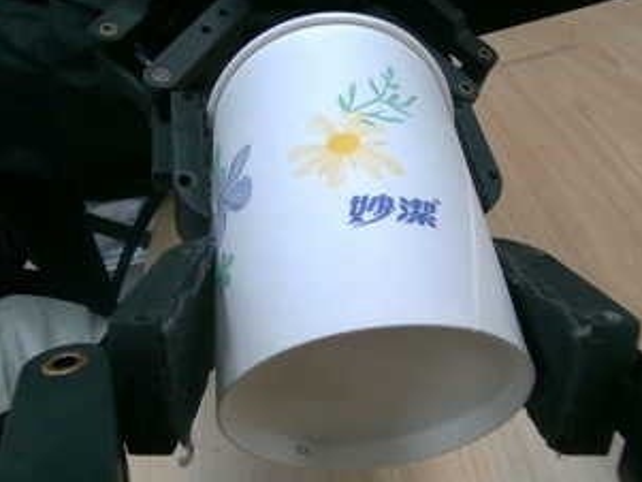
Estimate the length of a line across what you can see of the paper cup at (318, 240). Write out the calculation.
Real size ≈ 5.0 cm
Edge pixels: (217, 243), (488, 236)
Size in the image = sqrt((488 - 217)^2 + (243 - 236)^2) = 271 px
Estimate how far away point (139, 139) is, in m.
0.349
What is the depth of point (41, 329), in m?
0.329
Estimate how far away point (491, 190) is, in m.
0.142
